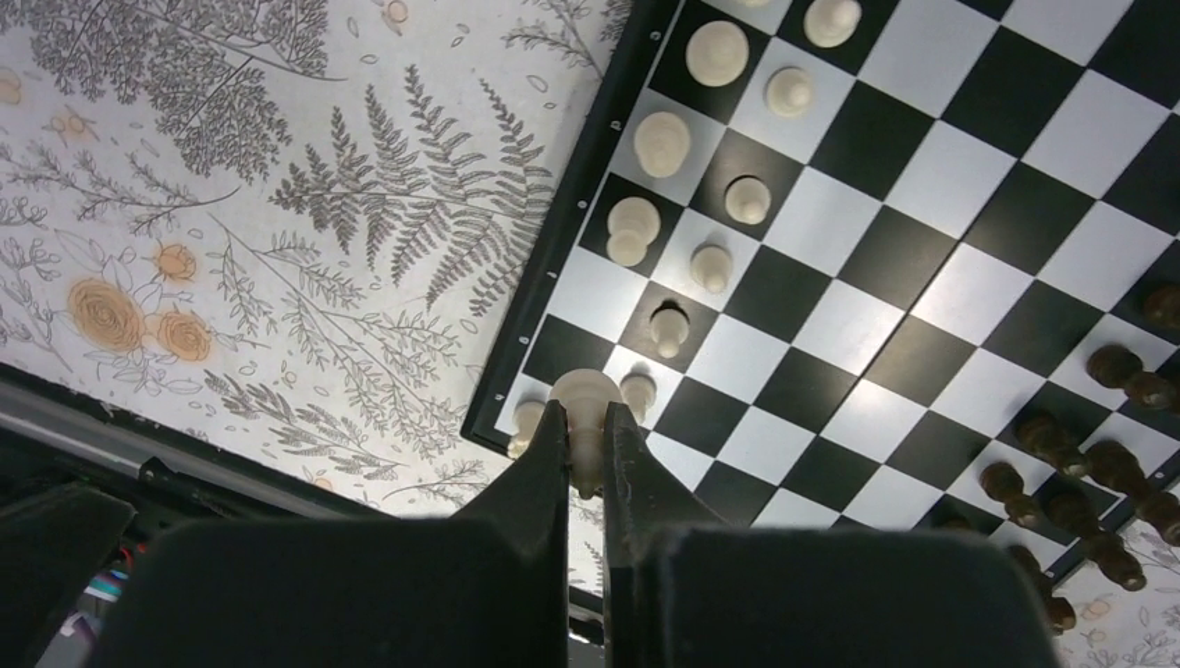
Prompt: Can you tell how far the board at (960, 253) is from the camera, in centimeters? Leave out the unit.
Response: 22.0

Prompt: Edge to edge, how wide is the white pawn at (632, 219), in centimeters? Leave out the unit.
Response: 1.8

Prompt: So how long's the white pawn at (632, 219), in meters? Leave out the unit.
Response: 0.026

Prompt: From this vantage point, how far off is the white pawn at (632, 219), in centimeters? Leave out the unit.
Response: 22.2

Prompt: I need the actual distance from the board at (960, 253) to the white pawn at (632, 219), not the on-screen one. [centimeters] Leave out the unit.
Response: 12.2

